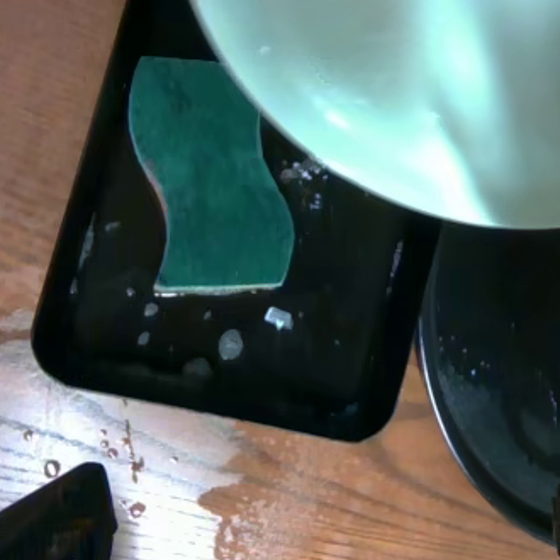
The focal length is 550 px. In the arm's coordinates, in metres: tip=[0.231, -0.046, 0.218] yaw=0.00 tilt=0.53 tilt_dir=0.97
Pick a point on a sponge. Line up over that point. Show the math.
Sponge: pixel (192, 119)
Spot straight below the gripper: (206, 348)
Gap right in the image ~ -0.010 m
Gap up in the image ~ 0.119 m
Image right, in the arm's axes = (cos(yaw), sin(yaw)) = (cos(0.00), sin(0.00)) = (1.000, 0.000)
Image up, in the arm's axes = (-sin(yaw), cos(yaw)) = (0.000, 1.000)
Move = gap right * image right + gap up * image up = -0.010 * (1.000, 0.000) + 0.119 * (0.000, 1.000) = (-0.010, 0.119) m
Target = tip + move = (0.231, -0.046) + (-0.010, 0.119) = (0.221, 0.073) m
Length of the move = sqrt((-0.010)**2 + 0.119**2) = 0.119 m
Lined up to begin with (within 0.02 m)? 0.119 >= 0.02, so no
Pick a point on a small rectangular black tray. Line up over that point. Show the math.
Small rectangular black tray: pixel (309, 382)
Spot straight below the gripper: (206, 348)
Gap right in the image ~ 0.060 m
Gap up in the image ~ -0.022 m
Image right, in the arm's axes = (cos(yaw), sin(yaw)) = (cos(0.00), sin(0.00)) = (1.000, 0.000)
Image up, in the arm's axes = (-sin(yaw), cos(yaw)) = (0.000, 1.000)
Move = gap right * image right + gap up * image up = 0.060 * (1.000, 0.000) + (-0.022) * (0.000, 1.000) = (0.060, -0.022) m
Target = tip + move = (0.231, -0.046) + (0.060, -0.022) = (0.291, -0.068) m
Length of the move = sqrt(0.060**2 + (-0.022)**2) = 0.064 m
Lined up to begin with (within 0.02 m)? 0.064 >= 0.02, so no
